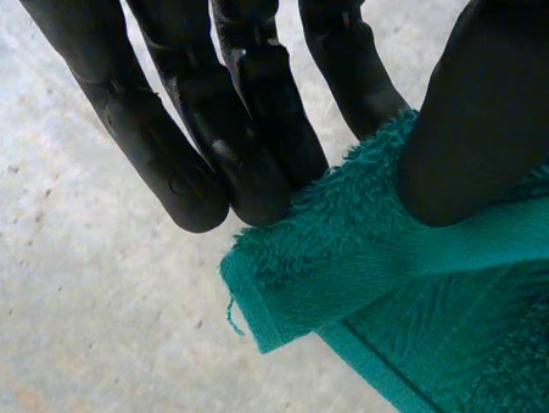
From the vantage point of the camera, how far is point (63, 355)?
0.672 metres

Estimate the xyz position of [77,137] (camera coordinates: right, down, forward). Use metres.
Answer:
(-0.311, -0.109, 0.789)

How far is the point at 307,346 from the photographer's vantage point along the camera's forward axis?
702 mm

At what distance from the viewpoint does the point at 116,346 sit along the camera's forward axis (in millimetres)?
682

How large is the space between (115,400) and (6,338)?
17.2cm

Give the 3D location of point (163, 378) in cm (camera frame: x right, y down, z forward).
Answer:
(-15.4, 24.1, 67.1)

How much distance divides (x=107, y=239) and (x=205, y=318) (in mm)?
189

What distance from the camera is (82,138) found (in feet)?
2.590

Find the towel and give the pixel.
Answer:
(508, 338)

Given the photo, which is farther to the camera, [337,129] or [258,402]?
[337,129]

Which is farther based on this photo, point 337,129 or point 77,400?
point 337,129

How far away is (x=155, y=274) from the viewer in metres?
0.721

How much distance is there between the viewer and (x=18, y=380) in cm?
65.7

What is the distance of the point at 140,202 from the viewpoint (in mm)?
759

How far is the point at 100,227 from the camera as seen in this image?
0.740 metres

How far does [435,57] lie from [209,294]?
0.617m

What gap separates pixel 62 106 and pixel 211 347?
1.497 feet
